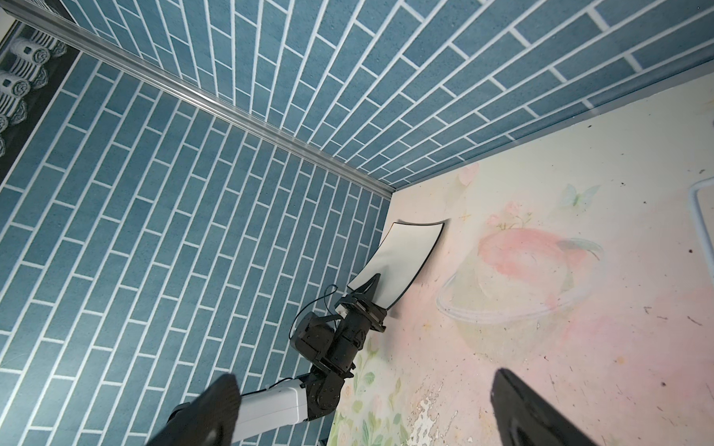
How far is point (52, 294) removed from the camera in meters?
0.563

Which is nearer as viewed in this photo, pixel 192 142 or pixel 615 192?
pixel 615 192

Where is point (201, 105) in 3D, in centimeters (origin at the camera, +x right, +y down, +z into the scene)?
(-40.2, -28.3, 71.0)

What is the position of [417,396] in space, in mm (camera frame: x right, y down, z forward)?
(113, 303, 484)

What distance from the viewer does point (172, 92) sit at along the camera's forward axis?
69.0cm

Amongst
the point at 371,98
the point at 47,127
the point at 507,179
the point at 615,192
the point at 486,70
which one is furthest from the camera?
the point at 47,127

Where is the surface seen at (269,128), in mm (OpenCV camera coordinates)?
(-243, -245, 763)

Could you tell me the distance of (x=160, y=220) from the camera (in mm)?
653

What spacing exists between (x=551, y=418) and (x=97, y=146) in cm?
87.2

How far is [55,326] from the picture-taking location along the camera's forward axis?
0.558 metres

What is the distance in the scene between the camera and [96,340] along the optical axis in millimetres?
581

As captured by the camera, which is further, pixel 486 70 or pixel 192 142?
pixel 192 142

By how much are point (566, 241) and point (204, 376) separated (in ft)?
2.612

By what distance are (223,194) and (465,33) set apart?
0.633 meters

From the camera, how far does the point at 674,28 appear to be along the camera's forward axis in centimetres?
28.4

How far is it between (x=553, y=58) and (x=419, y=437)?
58.0 cm

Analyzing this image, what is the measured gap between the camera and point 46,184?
58.1 cm

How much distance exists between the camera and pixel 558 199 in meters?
0.380

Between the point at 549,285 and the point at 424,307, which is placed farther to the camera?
the point at 424,307

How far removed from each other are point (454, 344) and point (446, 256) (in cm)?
16.0

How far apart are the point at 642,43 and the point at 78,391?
3.551 feet

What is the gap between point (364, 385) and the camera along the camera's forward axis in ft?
2.119

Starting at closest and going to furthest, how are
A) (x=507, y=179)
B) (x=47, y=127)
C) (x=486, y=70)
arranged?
(x=486, y=70)
(x=507, y=179)
(x=47, y=127)
